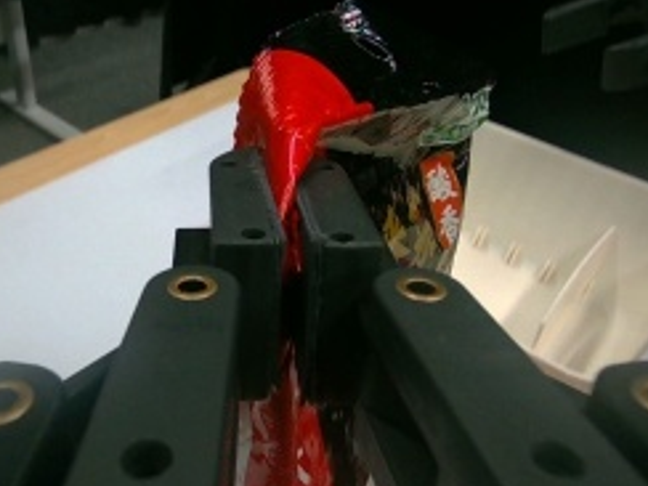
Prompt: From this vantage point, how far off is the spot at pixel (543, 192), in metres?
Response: 0.410 m

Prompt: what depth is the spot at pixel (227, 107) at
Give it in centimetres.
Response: 59.0 cm

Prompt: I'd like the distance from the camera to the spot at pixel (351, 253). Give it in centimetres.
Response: 8.3 cm

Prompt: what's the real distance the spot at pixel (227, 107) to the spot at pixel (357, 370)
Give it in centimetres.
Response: 53.7 cm

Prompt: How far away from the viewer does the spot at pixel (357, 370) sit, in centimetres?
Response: 8.8 cm

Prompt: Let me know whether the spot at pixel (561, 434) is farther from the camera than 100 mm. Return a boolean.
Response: false

